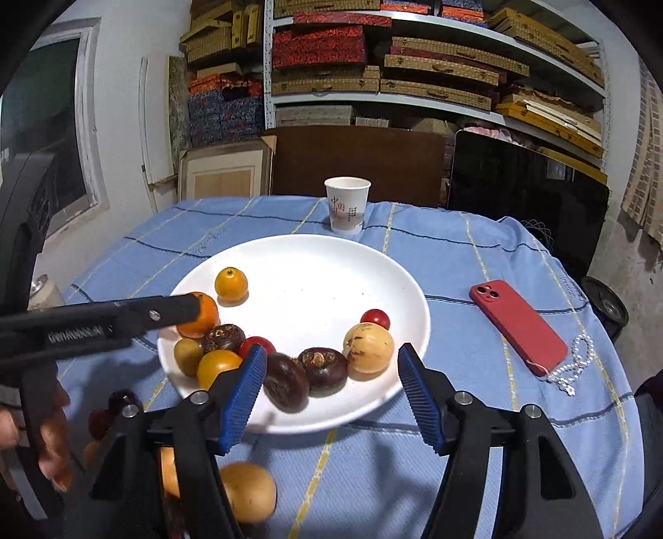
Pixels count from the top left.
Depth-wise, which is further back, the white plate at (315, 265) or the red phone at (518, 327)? white plate
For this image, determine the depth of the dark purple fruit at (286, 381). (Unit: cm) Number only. 15.5
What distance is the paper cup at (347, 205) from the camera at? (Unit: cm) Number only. 37.8
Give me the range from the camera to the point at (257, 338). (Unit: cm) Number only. 19.3
